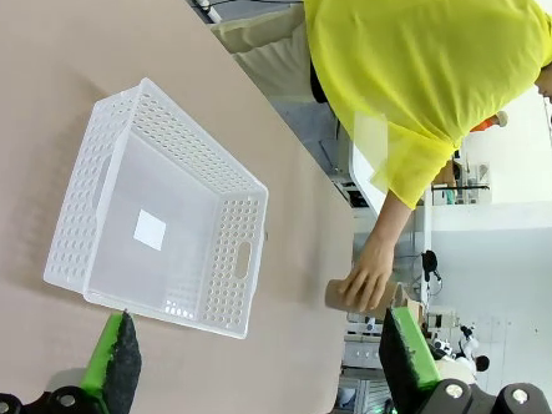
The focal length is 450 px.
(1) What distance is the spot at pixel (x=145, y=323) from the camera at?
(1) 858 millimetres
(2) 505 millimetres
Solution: (2) 505 millimetres
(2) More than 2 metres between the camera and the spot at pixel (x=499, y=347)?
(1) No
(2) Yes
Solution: (2) Yes
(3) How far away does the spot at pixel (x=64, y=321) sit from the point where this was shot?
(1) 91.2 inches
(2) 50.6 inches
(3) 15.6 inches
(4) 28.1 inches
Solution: (3) 15.6 inches
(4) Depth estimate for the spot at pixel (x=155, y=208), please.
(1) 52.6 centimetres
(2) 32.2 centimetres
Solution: (1) 52.6 centimetres
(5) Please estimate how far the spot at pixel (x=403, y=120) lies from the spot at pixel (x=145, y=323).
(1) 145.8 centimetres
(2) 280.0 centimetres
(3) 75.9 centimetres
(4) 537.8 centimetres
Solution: (3) 75.9 centimetres
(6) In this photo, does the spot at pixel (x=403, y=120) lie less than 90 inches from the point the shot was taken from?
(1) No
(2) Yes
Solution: (2) Yes
